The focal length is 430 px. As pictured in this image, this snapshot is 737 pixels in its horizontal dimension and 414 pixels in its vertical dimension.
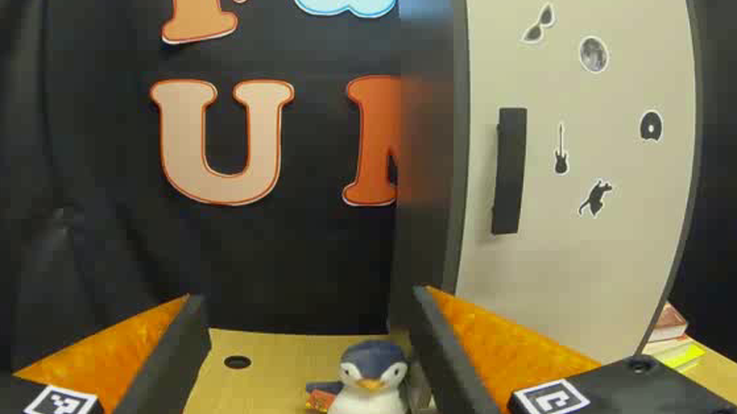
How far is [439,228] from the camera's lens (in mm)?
538

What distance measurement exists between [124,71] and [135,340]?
1.01 metres

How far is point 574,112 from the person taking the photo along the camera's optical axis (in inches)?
17.69

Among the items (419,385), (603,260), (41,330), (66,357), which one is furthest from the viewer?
(41,330)

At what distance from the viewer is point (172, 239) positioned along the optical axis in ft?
3.28

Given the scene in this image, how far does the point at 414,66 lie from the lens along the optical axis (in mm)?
649

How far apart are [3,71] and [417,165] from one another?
92.5 centimetres

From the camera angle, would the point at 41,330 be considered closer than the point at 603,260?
No

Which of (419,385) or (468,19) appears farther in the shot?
(419,385)

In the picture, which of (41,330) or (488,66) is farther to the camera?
(41,330)

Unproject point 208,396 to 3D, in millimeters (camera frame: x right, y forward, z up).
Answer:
(-294, 748, -462)

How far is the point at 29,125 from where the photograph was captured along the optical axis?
749 millimetres

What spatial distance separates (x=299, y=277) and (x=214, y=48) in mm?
678

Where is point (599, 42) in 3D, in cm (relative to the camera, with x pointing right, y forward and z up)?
(29.5, 42.9, 20.3)

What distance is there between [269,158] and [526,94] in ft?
2.16

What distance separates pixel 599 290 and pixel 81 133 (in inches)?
44.68

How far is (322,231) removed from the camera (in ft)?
3.33

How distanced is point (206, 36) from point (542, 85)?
79.1 cm

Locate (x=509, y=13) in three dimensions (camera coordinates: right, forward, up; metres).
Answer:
(0.170, 0.414, 0.236)

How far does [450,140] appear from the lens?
0.48 m

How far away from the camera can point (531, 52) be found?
427 millimetres

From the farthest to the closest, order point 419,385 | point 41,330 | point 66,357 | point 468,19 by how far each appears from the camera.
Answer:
point 41,330
point 419,385
point 468,19
point 66,357

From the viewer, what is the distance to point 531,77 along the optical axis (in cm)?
43.5
